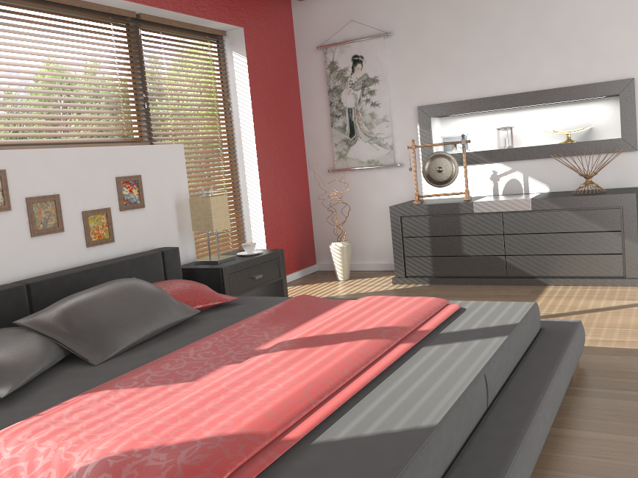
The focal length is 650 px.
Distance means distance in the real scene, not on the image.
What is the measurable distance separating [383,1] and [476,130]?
132 cm

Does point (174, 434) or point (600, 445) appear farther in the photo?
point (600, 445)

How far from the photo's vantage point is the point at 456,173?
196 inches

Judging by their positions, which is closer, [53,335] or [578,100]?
[53,335]

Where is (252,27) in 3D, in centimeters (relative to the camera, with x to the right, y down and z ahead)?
(-54, -170, 521)

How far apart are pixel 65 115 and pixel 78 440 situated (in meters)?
2.59

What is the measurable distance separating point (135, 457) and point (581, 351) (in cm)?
206

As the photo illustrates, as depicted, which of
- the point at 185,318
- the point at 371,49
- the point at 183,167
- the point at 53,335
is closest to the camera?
the point at 53,335

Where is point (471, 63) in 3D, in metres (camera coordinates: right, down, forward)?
(1.19, -1.38, 5.10)

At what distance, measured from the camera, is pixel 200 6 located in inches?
183

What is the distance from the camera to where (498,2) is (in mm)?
4935

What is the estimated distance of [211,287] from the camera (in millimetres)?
3975

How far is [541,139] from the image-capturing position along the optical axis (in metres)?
5.18

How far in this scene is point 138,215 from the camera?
3.92m

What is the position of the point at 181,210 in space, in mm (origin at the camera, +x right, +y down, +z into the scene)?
(-901, -186, 4265)

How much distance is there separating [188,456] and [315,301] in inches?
64.3

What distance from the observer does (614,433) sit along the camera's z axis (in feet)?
7.26

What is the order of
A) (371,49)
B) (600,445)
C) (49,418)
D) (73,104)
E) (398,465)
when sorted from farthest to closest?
(371,49)
(73,104)
(600,445)
(49,418)
(398,465)

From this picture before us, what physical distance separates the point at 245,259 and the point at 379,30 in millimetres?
2460

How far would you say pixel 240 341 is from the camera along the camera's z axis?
2.53m

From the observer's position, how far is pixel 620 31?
4580mm

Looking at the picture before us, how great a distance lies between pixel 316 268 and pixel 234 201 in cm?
114

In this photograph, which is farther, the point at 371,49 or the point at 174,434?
the point at 371,49
